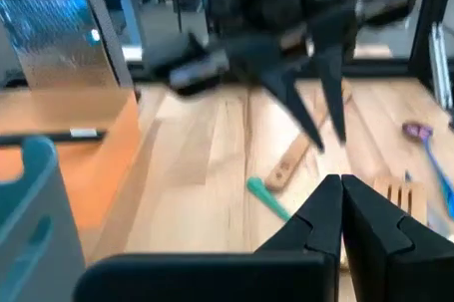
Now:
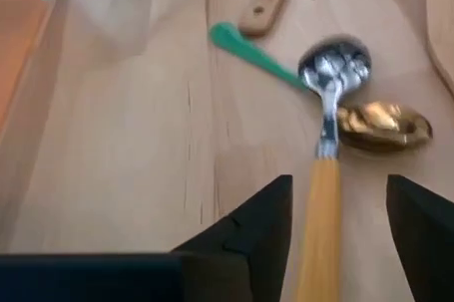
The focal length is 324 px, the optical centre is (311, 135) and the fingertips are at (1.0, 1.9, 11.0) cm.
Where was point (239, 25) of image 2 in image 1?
[265, 182]
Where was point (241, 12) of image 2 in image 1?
[268, 174]
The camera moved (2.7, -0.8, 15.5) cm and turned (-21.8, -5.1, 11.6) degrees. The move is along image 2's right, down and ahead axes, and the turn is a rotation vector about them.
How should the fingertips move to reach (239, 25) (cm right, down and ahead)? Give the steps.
In image 1: (265, 182)
Lens distortion: small
Corrected for the turn = (265, 182) rotated by (21.8, 5.1, -11.6) degrees = (292, 63)
Shift in x = 292 - 239 = 53 px
Pixels from centre = 292 - 311 = -19 px
Depth = (focal length × move right - pixels from centre × move ahead) / shift = (324 × 2.7 - (-19) × 15.5) / 53 = (874.8 - (-294.5)) / 53 = 1169.3 / 53 = 22.1 cm
Right of the camera = (x - centre x) × depth / focal length = (239 - 311) × 22.1 / 324 = -4.9 cm
Down from the camera = (y - centre y) × depth / focal length = (25 - 135) × 22.1 / 324 = -7.5 cm
Offset = (right, down, depth) - fingertips = (-4.9, -7.5, 22.1) - (1.0, 1.9, 11.0) = (-5.9, -9.4, 11.1) cm
Between the fingers? no
